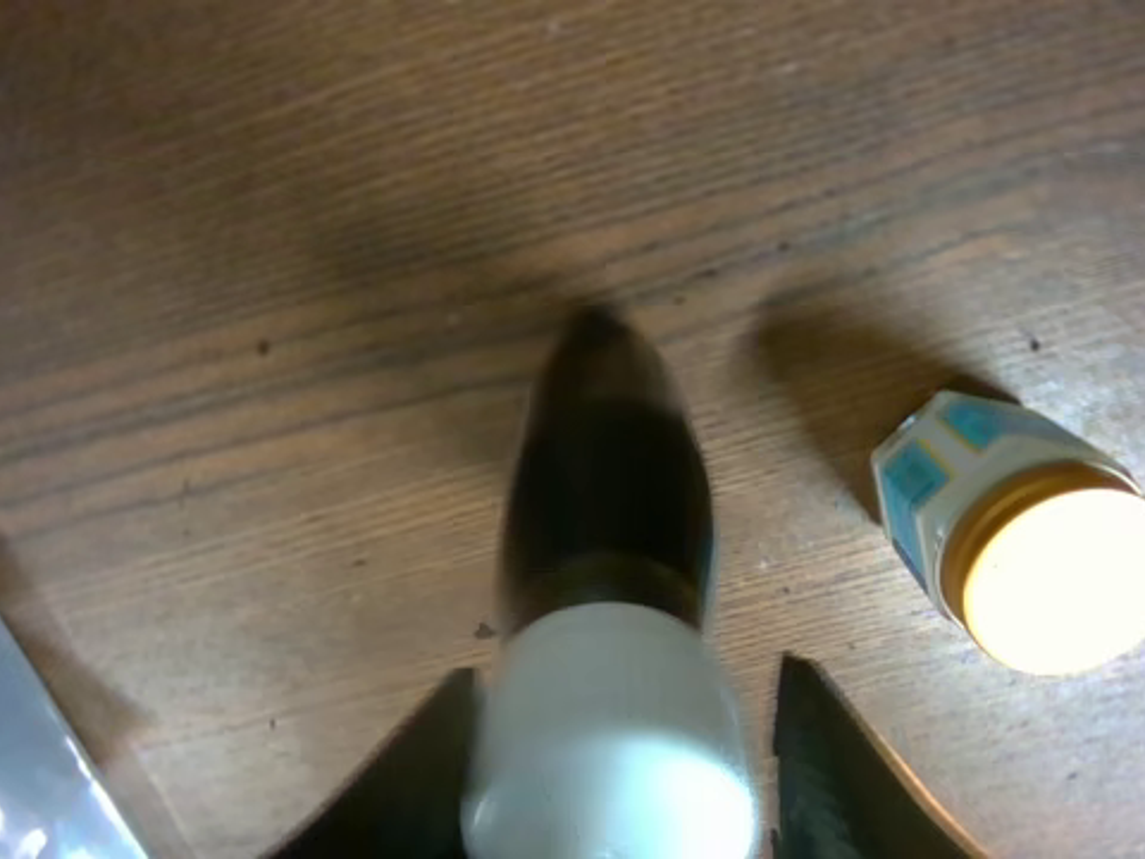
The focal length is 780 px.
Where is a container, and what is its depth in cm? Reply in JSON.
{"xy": [1031, 538], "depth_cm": 13.4}
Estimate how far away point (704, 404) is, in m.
0.178
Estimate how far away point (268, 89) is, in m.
0.154
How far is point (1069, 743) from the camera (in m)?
0.214
